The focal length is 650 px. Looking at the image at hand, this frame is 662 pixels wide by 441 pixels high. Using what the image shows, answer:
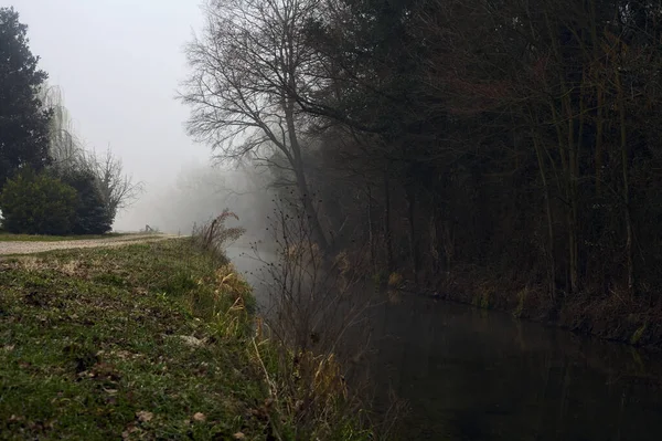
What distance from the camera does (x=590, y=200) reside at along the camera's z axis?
14.4 meters

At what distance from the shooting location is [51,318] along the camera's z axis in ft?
20.4

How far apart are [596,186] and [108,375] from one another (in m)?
12.0

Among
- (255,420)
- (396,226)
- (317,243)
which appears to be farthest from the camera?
(317,243)

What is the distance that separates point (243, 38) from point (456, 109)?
1228 centimetres

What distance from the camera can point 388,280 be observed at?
72.9ft

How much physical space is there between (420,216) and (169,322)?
16375 millimetres

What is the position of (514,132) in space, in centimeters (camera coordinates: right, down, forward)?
(458, -220, 1622)

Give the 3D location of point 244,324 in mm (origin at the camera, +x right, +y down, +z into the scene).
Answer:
(-1232, 1476, 9266)

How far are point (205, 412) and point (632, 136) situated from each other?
11.2 metres

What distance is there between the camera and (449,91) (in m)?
15.8

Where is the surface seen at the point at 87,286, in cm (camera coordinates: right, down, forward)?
(-311, 85, 834)

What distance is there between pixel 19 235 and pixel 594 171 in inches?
685

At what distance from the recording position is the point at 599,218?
1438cm

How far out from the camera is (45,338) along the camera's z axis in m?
5.59

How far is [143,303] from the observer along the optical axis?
26.8ft

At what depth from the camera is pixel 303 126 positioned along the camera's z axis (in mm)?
29375

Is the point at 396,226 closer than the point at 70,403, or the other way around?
the point at 70,403

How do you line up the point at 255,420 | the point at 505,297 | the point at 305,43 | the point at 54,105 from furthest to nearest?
the point at 54,105 → the point at 305,43 → the point at 505,297 → the point at 255,420

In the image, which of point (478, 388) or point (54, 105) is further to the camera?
point (54, 105)

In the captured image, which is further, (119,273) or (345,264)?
(345,264)

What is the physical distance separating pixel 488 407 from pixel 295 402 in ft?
12.4

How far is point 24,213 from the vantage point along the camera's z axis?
82.6 feet
